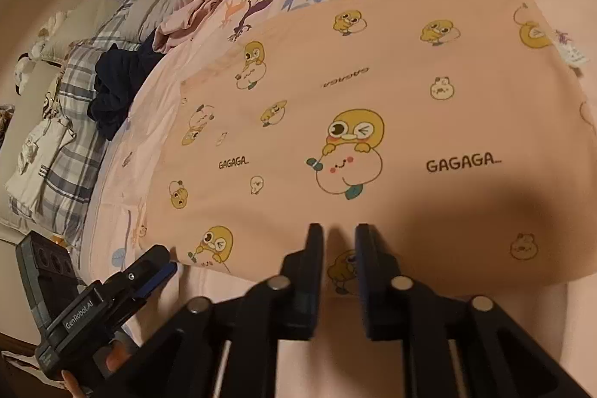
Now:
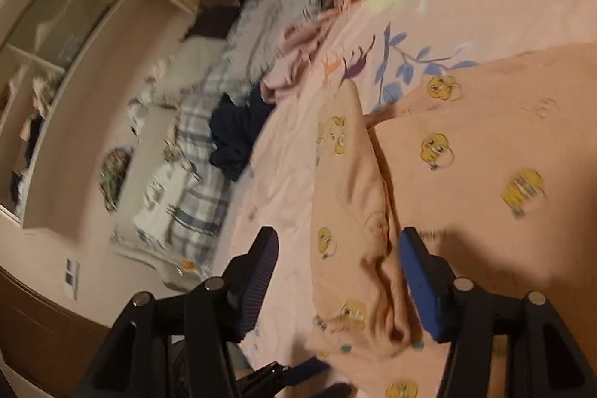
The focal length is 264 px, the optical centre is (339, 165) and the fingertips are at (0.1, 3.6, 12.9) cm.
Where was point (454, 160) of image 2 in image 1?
[362, 31]
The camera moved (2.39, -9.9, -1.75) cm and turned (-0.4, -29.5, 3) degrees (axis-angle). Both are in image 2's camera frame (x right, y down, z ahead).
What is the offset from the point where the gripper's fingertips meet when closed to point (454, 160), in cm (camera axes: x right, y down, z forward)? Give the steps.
Same point in image 1: (362, 31)
Lens distortion: too large to triangulate
Depth by eye ~ 15.6 cm
Right of the camera ~ 7.2 cm
Down from the camera ~ -0.3 cm
Offset = (right, down, depth) - fingertips = (7.2, -0.3, 15.6) - (0.1, 3.6, 12.9) = (7.1, -3.9, 2.7) cm
Between the fingers? no
